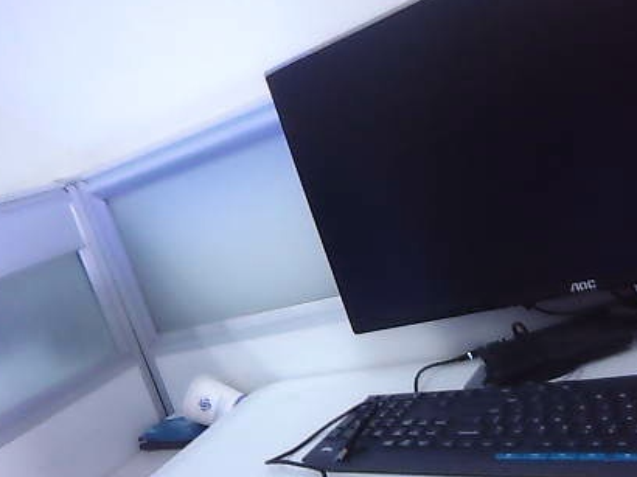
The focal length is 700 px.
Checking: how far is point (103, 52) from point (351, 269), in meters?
About 0.556 m, straight-line.
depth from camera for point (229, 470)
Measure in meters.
Roughly 0.775 m from the viewpoint.
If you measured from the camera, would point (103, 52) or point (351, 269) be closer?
point (351, 269)
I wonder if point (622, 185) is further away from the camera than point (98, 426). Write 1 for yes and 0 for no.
0
